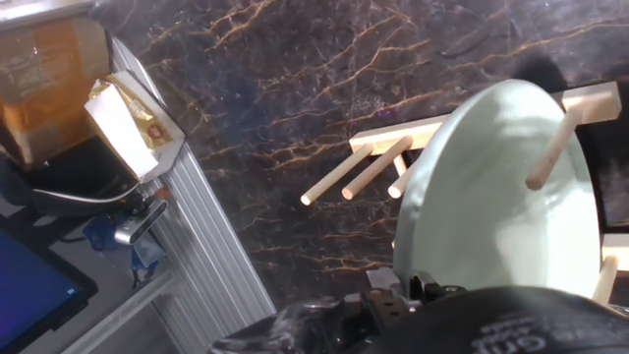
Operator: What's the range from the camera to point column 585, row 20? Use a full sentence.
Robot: The range from the camera to point column 585, row 20 is 28.3 cm.
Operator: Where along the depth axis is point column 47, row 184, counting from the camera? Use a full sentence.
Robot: Point column 47, row 184 lies at roughly 59.0 cm from the camera.
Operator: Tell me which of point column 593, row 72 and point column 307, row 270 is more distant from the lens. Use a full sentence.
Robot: Comparing point column 307, row 270 and point column 593, row 72, the more distant object is point column 307, row 270.
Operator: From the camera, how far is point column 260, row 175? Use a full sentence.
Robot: Judging by eye, point column 260, row 175 is 53.3 cm from the camera.
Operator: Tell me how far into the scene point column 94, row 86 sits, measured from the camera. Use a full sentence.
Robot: In this image, the depth of point column 94, row 86 is roughly 55.4 cm.
